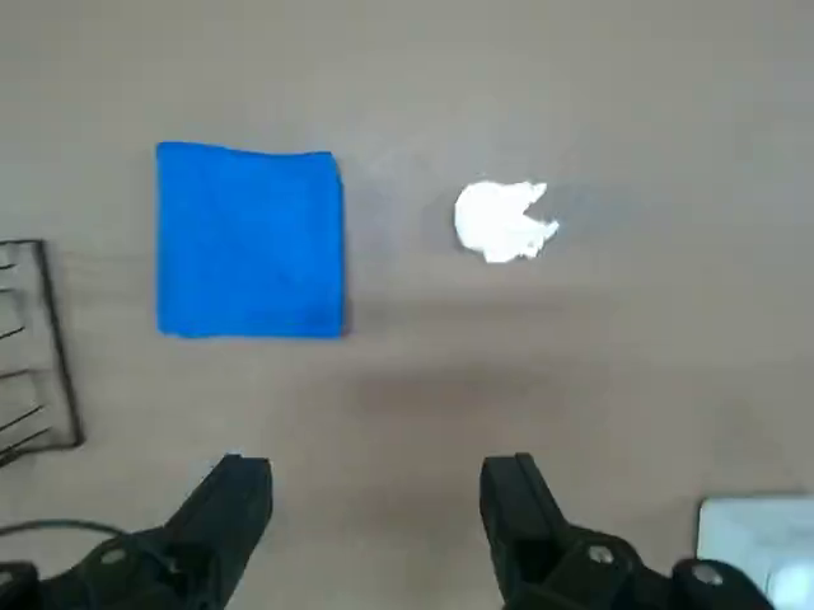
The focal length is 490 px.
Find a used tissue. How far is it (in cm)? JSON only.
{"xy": [505, 223], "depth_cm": 49.5}
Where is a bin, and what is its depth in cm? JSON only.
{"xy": [759, 540], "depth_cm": 47.9}
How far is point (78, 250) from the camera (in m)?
0.51
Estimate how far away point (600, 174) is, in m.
0.50
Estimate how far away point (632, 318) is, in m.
0.52
